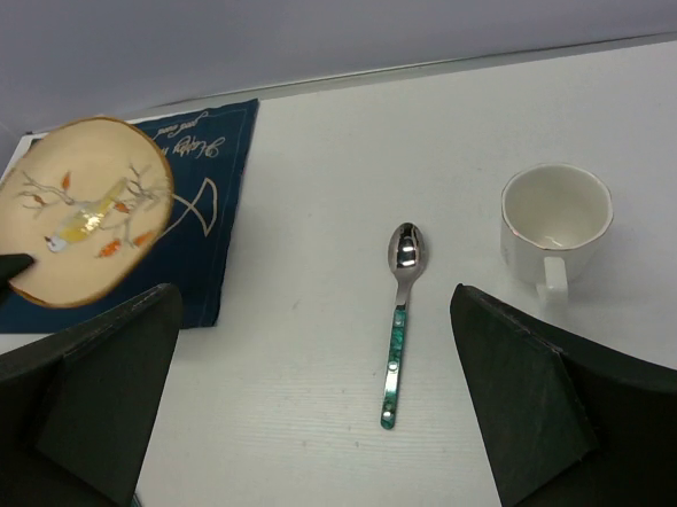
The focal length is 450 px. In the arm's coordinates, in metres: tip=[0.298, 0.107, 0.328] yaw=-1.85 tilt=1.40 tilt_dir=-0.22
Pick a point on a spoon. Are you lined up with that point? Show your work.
Spoon: pixel (399, 318)
Going straight down, the gripper lands at: (421, 423)
Gap right in the image ≈ -0.010 m
Gap up in the image ≈ 0.100 m
Image right, in the arm's axes = (cos(yaw), sin(yaw)) = (cos(-1.85), sin(-1.85)) = (-0.276, -0.961)
Image up, in the arm's axes = (-sin(yaw), cos(yaw)) = (0.961, -0.276)
Move = gap right × image right + gap up × image up = -0.010 × (-0.276, -0.961) + 0.100 × (0.961, -0.276) = (0.099, -0.018) m
New position = tip + move = (0.298, 0.107) + (0.099, -0.018) = (0.397, 0.089) m
Length of the move = √(0.099² + (-0.018)²) = 0.101 m
Lined up (within 0.02 m)? 0.101 ≥ 0.02, so no
